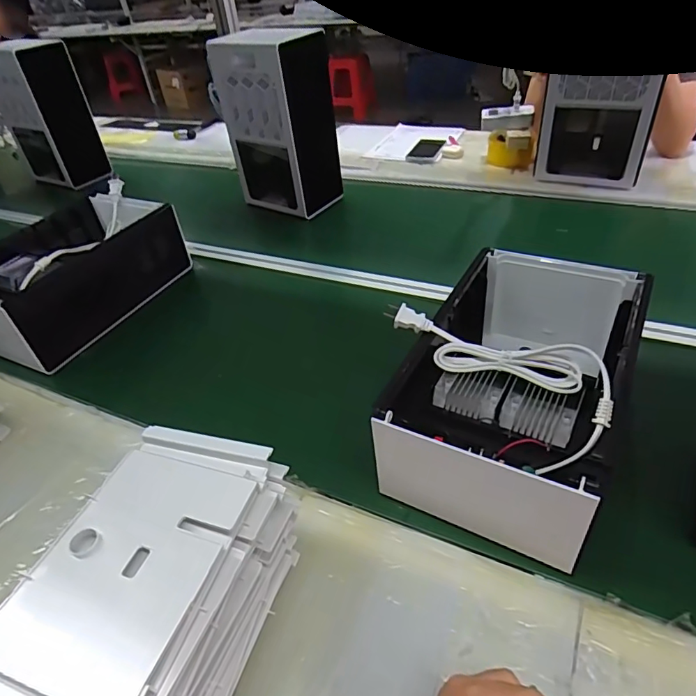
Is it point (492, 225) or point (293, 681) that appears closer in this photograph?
point (293, 681)

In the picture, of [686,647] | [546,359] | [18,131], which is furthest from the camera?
[18,131]

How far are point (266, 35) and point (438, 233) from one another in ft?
1.736

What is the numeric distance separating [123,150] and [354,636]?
157.6 cm

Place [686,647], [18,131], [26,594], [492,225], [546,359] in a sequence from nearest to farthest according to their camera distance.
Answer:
[26,594]
[686,647]
[546,359]
[492,225]
[18,131]

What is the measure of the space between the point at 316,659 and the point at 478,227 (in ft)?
3.004

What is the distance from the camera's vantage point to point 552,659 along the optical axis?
0.402m

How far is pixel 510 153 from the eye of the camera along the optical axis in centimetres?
119.5

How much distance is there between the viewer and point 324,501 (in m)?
0.526

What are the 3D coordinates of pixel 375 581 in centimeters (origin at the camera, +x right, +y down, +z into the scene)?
(2.6, 22.3, 46.8)

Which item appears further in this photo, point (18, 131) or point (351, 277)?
point (18, 131)

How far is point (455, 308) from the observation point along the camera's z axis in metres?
0.596

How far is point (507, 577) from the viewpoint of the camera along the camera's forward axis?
0.452 metres

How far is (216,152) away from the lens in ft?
5.133

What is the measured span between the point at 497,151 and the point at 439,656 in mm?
1129

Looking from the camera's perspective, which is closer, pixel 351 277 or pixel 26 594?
pixel 26 594

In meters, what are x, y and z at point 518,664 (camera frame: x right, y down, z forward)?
(0.140, 0.260, 0.402)

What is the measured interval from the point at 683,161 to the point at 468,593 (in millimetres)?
1177

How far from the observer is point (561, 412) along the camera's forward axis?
1.592 ft

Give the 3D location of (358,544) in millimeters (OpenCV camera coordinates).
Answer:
(11, 197, 493)

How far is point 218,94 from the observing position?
3.457 feet

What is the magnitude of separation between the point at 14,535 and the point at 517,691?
53.8 cm

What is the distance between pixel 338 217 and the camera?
1.172 meters
